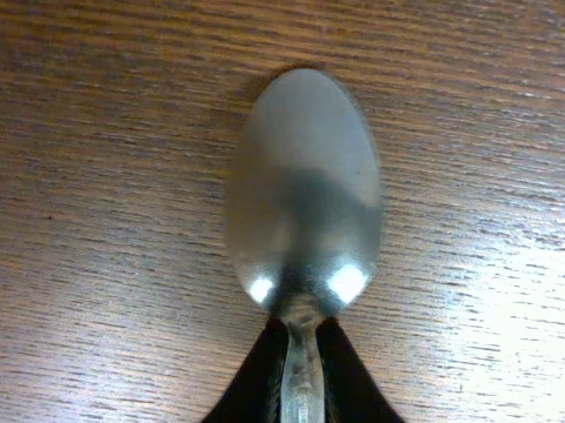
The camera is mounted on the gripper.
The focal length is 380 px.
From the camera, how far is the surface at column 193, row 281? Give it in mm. around 89 mm
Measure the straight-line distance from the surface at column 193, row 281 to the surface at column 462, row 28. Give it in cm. around 7 cm
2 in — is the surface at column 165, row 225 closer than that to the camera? nope
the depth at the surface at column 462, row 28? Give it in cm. around 6 cm
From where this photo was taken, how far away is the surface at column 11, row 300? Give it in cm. around 9 cm
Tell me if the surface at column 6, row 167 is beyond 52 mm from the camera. yep
